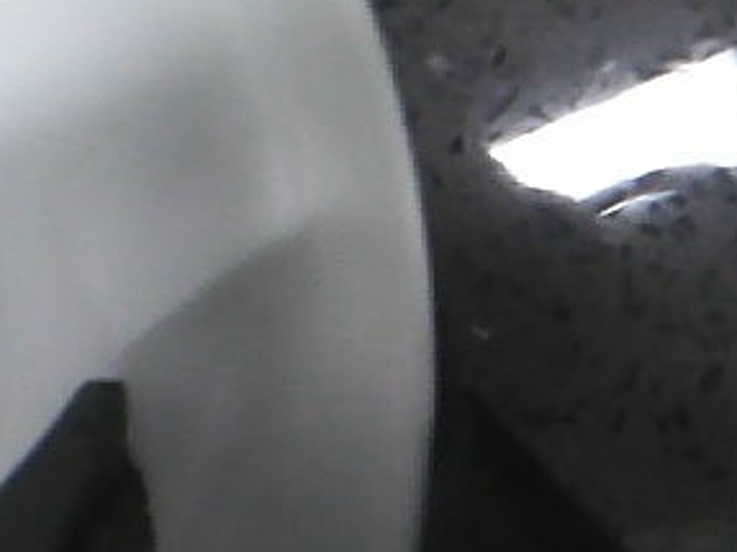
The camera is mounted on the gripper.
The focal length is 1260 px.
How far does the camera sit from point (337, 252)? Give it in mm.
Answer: The camera is 112 millimeters from point (337, 252).
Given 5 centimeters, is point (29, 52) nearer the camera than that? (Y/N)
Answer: N.
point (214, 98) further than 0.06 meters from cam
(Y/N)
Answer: Y.
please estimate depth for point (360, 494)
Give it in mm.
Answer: It's 115 millimeters away.
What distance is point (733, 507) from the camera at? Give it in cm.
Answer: Its depth is about 12.3 centimeters.
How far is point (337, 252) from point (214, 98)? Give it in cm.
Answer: About 1.8 centimeters apart.
